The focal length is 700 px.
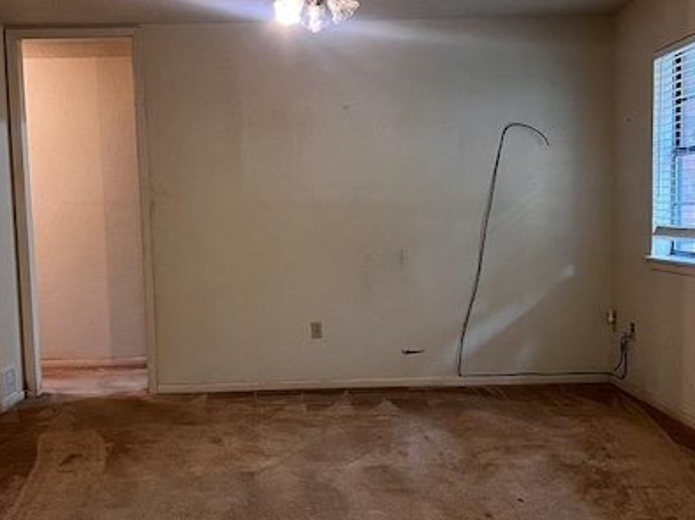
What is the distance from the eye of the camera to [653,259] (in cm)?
414

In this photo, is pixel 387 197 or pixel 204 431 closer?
pixel 204 431

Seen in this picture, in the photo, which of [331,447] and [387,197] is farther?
[387,197]

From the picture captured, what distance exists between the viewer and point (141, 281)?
18.3 feet

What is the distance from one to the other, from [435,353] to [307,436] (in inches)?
54.3

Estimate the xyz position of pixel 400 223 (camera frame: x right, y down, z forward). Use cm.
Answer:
(35, -24, 469)

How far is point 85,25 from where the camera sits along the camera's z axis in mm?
4457

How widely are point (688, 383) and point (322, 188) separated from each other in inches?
96.0

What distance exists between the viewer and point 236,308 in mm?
4635

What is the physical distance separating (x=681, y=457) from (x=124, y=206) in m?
4.20

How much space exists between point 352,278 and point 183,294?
3.72ft

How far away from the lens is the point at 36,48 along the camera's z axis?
15.6 feet

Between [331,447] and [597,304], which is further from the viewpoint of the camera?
[597,304]

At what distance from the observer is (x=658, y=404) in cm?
409

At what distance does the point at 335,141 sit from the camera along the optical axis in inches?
182

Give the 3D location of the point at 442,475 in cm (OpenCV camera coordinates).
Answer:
(42, 96, 310)

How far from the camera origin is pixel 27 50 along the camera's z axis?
4.83 m

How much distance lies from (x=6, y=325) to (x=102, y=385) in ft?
2.88

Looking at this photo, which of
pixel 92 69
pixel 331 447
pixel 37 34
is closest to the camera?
pixel 331 447

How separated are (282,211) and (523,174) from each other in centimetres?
162

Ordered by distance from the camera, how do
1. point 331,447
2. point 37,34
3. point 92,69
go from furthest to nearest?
point 92,69
point 37,34
point 331,447

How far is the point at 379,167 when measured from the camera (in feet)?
15.3

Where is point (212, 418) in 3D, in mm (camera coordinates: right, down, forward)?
(-795, 932, 4025)
